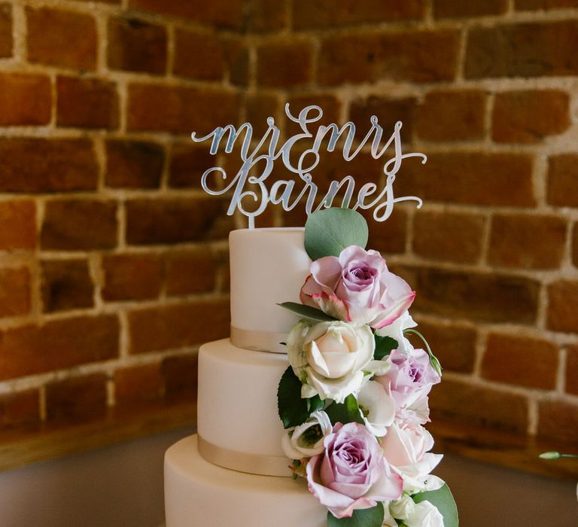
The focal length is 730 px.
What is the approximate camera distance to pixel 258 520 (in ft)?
2.96

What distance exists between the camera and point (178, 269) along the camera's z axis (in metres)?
1.47

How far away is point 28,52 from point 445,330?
2.86 ft

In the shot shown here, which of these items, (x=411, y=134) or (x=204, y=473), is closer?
(x=204, y=473)

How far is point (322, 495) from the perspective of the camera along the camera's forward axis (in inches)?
33.3

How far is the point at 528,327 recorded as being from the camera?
1250 millimetres

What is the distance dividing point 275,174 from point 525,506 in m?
0.81

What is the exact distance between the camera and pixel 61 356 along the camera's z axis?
129 cm

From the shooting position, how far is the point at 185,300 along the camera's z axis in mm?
1484

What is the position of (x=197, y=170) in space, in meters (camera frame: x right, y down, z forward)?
(-0.19, -0.19, 1.48)

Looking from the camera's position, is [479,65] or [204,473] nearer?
[204,473]

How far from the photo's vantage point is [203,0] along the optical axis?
1.46 metres

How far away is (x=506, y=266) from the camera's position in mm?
1263

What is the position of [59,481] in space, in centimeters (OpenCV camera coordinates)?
(-40, 38, 126)

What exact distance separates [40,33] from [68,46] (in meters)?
0.05

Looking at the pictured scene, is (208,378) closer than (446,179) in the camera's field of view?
Yes

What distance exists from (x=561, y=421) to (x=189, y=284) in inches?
29.4

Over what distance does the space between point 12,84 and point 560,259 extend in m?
0.94

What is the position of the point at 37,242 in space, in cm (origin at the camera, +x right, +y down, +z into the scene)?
(-43, -4, 124)

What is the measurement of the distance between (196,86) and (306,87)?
23 cm

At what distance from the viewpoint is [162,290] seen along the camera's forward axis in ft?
4.73
